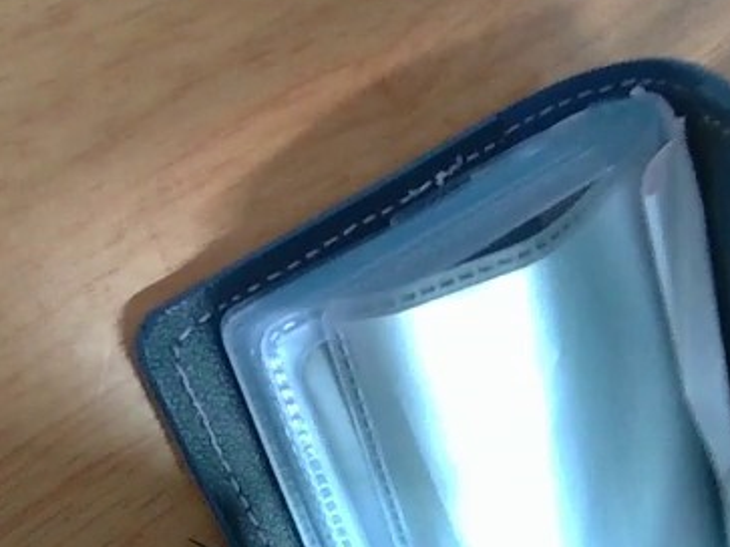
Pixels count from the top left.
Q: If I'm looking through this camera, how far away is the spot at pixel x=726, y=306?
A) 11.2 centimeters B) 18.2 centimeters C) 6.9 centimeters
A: A
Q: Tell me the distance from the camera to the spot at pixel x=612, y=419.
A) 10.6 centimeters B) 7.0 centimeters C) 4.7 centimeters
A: A
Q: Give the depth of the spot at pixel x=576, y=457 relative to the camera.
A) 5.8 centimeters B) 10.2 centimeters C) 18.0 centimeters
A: B
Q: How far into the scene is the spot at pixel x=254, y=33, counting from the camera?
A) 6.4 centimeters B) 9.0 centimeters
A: B
